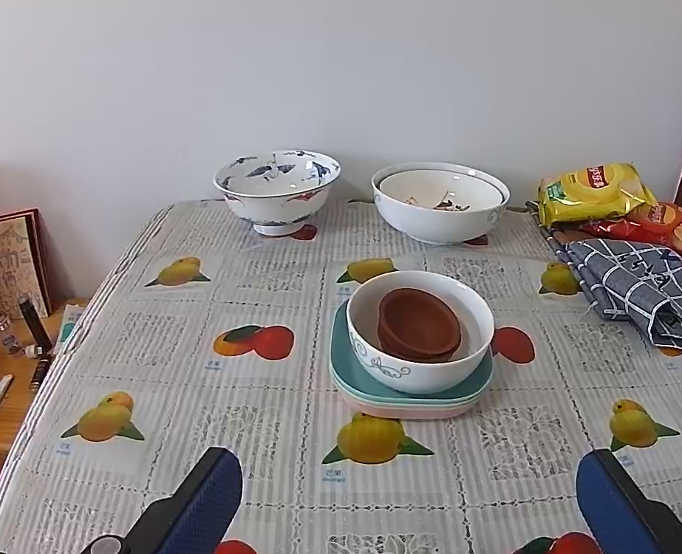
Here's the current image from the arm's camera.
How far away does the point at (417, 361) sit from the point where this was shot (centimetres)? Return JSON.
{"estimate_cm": 35.3}

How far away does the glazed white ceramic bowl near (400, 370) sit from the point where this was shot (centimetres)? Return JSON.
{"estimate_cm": 33.0}

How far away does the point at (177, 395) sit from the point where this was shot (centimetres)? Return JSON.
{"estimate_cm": 39.4}

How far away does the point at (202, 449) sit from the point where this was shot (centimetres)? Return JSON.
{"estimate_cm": 34.4}

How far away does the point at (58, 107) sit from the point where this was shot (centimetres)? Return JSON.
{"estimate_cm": 66.9}

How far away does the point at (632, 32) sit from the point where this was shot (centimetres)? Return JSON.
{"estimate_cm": 57.7}

